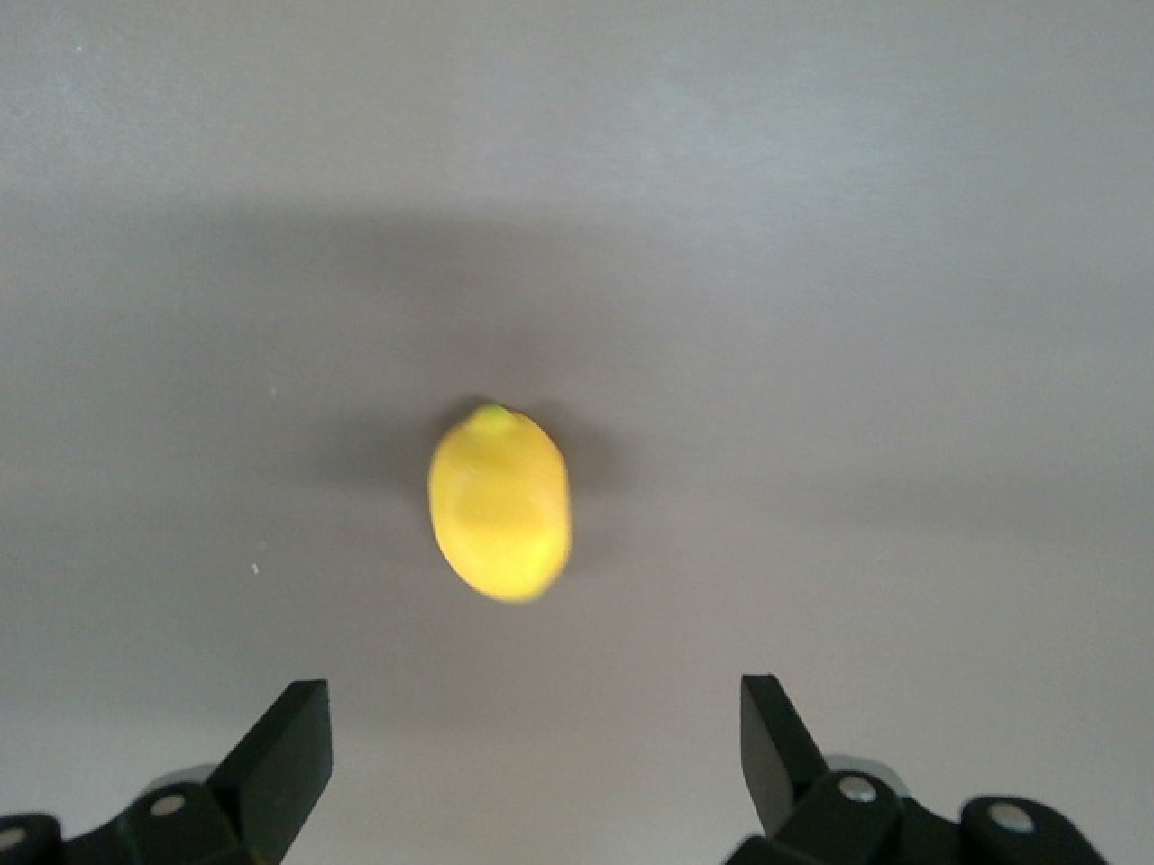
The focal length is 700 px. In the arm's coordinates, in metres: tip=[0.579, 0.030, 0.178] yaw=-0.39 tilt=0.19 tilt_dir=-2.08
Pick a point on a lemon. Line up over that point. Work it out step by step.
Lemon: pixel (498, 478)
Going straight down, the gripper lands at: (560, 469)
Gap right in the image: about -0.024 m
Gap up in the image: about 0.003 m
Image right, in the arm's axes = (cos(yaw), sin(yaw)) = (cos(-0.39), sin(-0.39)) = (0.925, -0.380)
Image up, in the arm's axes = (-sin(yaw), cos(yaw)) = (0.380, 0.925)
Move = gap right * image right + gap up * image up = -0.024 * (0.925, -0.380) + 0.003 * (0.380, 0.925) = (-0.021, 0.012) m
Goal = tip + move = (0.579, 0.030) + (-0.021, 0.012) = (0.558, 0.042) m
Distance to move = sqrt((-0.021)^2 + 0.012^2) = 0.024 m
Already lined up (within 0.02 m)? 0.024 >= 0.02, so no
